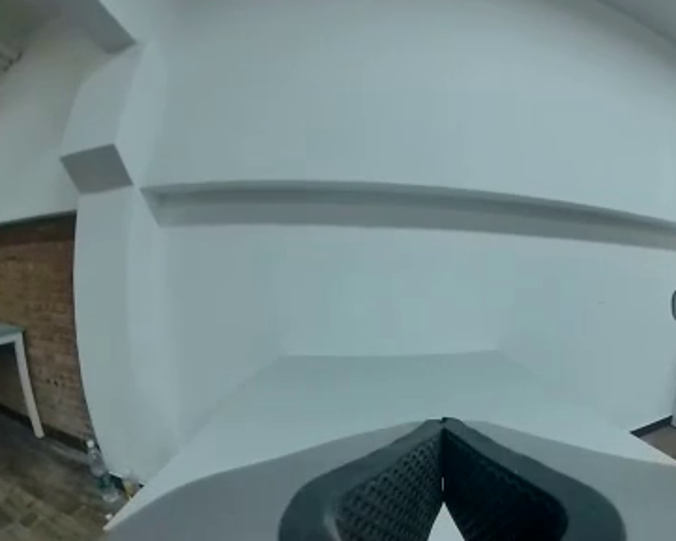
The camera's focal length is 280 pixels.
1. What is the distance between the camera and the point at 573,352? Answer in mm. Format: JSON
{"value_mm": 1122}
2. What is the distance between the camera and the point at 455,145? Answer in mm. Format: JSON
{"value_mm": 1079}
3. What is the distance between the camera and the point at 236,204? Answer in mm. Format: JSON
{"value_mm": 1334}
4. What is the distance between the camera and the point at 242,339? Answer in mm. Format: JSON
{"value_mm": 1329}
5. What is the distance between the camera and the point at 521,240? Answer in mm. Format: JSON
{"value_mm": 1164}
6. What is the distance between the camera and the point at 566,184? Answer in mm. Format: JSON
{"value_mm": 1007}
